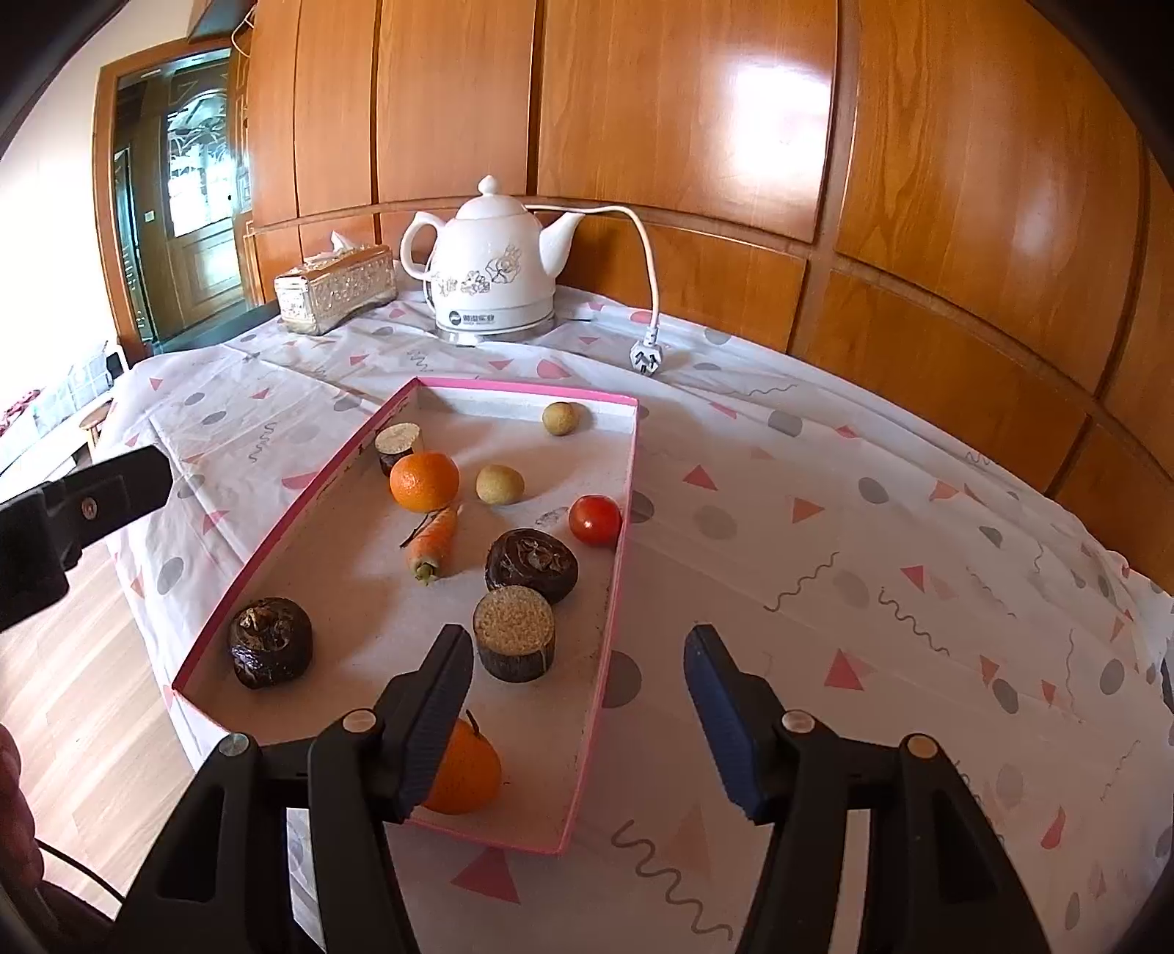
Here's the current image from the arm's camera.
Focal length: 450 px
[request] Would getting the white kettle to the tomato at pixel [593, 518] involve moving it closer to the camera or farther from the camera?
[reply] closer
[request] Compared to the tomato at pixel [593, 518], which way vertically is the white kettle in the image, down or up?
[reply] up
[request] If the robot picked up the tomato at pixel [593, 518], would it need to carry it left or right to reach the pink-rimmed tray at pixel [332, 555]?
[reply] left
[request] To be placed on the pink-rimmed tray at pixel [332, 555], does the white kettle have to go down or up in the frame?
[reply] down
